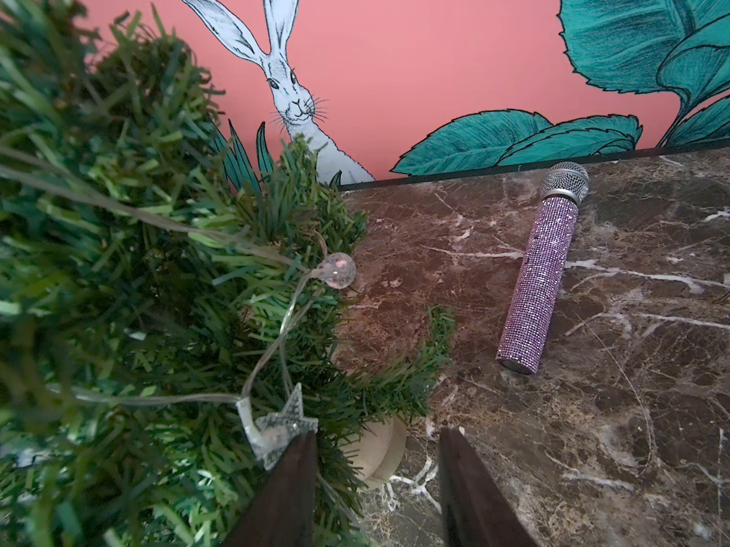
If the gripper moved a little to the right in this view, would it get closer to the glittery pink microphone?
yes

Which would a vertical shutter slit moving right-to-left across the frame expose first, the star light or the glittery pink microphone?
the glittery pink microphone

